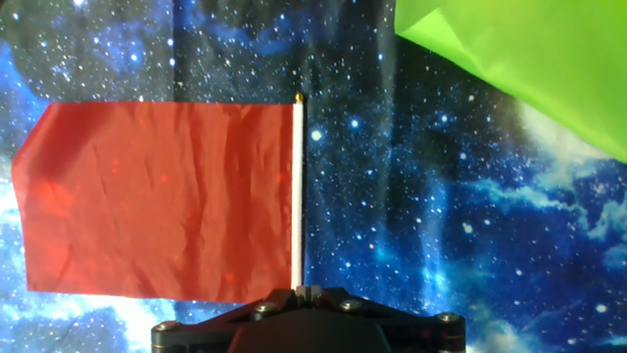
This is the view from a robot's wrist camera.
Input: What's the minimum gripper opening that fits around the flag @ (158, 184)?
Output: 19.8 centimeters
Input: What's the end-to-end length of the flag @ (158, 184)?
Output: 29.6 centimeters
